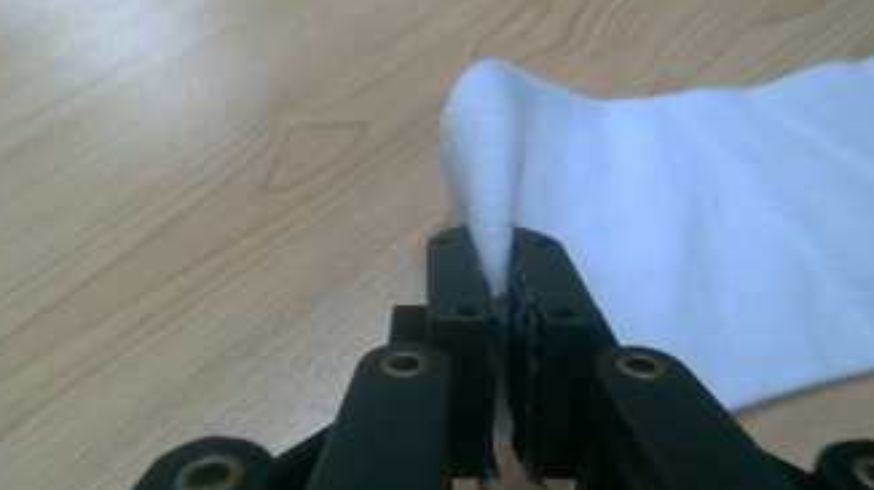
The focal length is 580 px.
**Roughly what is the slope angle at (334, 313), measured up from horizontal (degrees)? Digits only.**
0

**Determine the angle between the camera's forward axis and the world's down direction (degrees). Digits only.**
29

